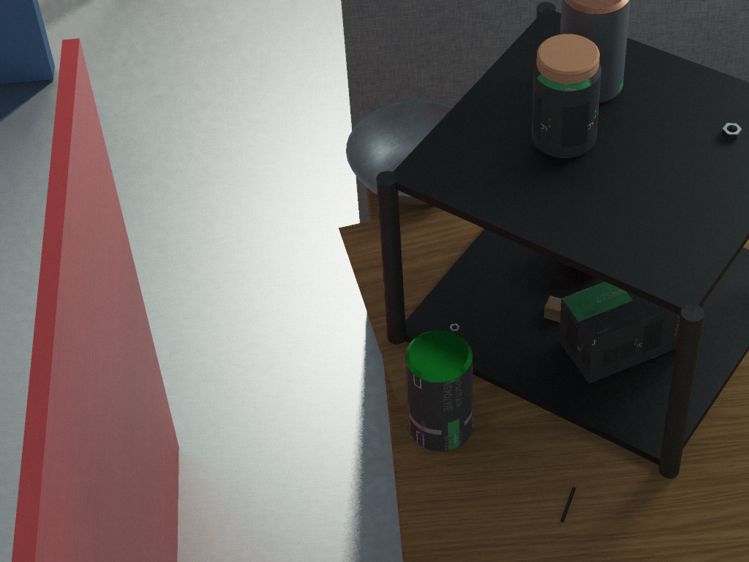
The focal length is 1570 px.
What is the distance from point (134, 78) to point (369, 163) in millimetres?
1216

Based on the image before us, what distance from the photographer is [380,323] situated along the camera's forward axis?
1.725 meters

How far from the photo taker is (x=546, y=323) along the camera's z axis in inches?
66.96

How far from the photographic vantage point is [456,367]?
152.2 centimetres

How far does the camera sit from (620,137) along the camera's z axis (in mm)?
1554

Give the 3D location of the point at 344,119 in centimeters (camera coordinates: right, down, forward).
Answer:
(-5.5, -29.5, 286.8)

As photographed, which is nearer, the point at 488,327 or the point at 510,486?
the point at 510,486

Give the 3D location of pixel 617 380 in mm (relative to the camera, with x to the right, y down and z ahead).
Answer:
(255, 104, 1644)

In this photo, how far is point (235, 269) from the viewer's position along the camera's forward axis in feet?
8.635

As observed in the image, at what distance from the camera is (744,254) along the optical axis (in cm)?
175.3

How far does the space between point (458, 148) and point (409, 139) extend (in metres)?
0.351

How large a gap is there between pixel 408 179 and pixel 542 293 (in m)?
0.275

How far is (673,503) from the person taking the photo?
61.03 inches

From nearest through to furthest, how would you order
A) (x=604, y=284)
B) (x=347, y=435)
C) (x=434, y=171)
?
(x=434, y=171), (x=604, y=284), (x=347, y=435)

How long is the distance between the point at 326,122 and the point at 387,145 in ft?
3.228

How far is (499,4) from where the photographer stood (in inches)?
82.53

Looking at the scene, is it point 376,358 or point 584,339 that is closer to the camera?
point 584,339
